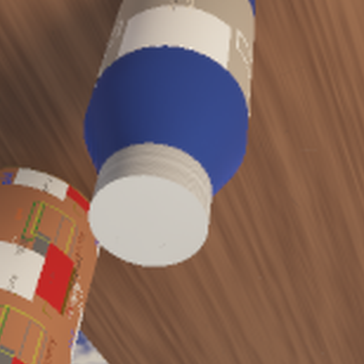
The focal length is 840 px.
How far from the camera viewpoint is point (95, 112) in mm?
226

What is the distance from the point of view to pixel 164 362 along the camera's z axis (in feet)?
1.392

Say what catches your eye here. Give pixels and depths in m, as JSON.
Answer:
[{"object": "bottle", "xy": [171, 102], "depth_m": 0.216}]

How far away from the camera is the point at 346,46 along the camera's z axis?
303 mm

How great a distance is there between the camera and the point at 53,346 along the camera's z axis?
11.64 inches

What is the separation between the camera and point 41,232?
322mm

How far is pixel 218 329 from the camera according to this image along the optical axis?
405 millimetres

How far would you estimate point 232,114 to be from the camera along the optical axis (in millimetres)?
225

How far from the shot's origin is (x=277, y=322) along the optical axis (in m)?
0.397
